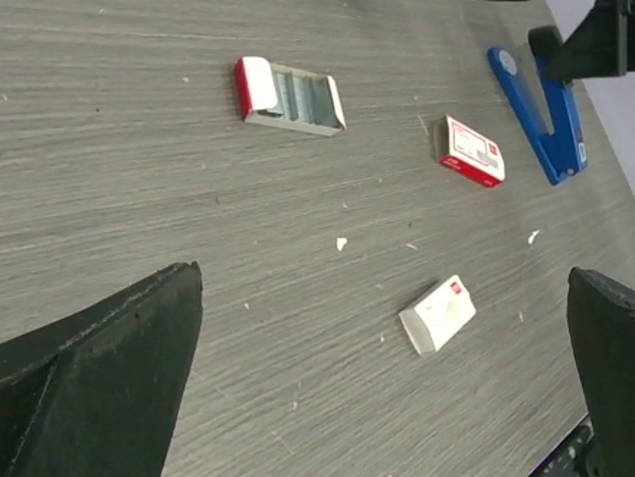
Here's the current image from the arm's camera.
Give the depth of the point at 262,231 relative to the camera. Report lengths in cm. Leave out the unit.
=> 35.2
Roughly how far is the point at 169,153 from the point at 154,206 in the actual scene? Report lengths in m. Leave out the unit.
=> 0.032
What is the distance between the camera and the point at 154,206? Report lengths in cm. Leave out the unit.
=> 31.5
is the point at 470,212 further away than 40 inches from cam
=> Nope.
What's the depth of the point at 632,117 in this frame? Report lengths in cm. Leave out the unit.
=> 73.7
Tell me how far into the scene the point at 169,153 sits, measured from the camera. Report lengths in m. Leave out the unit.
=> 0.330
